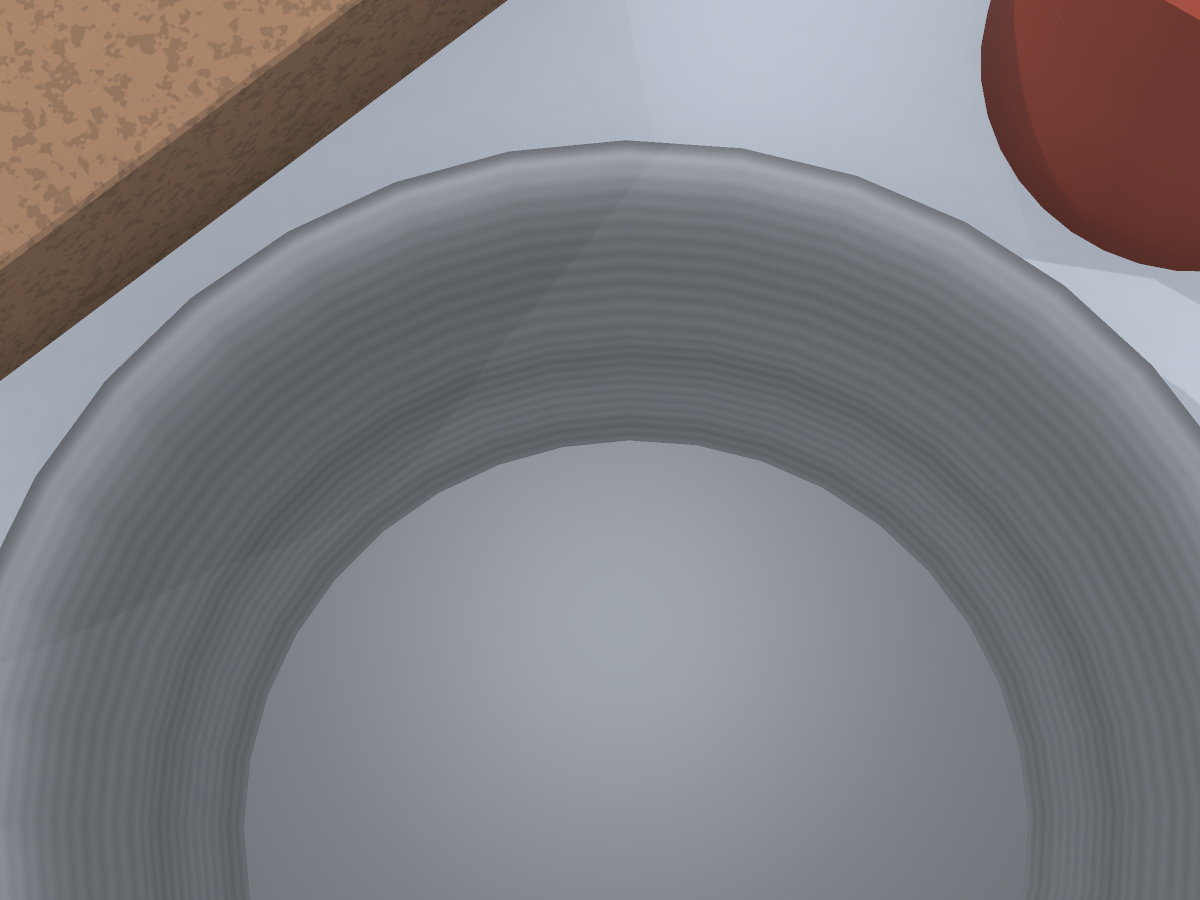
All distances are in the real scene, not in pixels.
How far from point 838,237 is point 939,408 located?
0.029 m

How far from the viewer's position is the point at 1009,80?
61.2 cm

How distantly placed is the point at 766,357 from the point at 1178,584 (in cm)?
6.9

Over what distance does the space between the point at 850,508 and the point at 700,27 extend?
0.080 meters

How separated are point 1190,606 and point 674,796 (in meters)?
0.080

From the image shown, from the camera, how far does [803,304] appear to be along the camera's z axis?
617mm

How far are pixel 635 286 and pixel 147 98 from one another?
0.079m

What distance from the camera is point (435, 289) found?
2.024ft

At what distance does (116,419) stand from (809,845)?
0.390 feet

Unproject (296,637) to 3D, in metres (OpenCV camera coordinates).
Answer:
(-0.045, 0.028, 0.613)

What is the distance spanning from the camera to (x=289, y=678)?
612 mm

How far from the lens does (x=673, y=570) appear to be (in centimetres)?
61.6

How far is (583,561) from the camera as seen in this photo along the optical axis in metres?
0.616

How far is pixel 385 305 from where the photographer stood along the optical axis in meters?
0.616

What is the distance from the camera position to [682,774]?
609 mm

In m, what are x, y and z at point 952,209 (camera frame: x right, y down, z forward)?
(0.054, -0.037, 0.633)

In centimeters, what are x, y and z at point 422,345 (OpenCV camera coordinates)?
(-2.6, -1.5, 61.6)

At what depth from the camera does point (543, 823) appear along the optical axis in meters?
0.607
